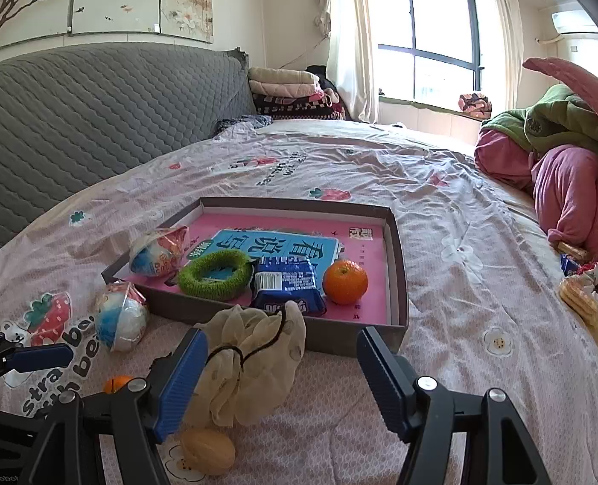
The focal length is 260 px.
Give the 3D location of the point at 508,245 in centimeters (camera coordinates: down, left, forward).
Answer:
(-0.3, -32.5, 31.0)

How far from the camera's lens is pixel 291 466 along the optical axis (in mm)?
111

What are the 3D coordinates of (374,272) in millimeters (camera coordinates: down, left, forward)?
(31, -80, 270)

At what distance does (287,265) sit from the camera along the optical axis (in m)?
0.235

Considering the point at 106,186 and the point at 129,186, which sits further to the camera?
the point at 106,186

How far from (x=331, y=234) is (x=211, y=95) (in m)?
1.329

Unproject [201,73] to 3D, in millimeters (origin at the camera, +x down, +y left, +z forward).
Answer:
(-945, 514, 1156)

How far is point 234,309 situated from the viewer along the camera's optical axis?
0.172m

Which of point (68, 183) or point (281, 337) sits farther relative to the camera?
point (68, 183)

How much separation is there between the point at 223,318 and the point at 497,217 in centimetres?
46.4

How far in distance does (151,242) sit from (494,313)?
0.369 meters

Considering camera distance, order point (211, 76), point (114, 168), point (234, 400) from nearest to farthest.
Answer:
point (234, 400) < point (114, 168) < point (211, 76)

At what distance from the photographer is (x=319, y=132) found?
45.59 inches

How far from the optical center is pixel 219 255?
0.898 feet

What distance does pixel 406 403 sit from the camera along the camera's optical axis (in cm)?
6.3

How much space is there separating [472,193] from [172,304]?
59.9cm

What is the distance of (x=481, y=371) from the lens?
6.21 inches

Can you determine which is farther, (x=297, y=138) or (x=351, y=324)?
(x=297, y=138)

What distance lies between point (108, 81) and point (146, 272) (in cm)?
90.3

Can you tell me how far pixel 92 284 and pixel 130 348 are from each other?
5.95 inches

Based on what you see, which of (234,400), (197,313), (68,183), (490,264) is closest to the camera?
(234,400)

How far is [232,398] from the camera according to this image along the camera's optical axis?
4.73 inches

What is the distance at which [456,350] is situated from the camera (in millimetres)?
181
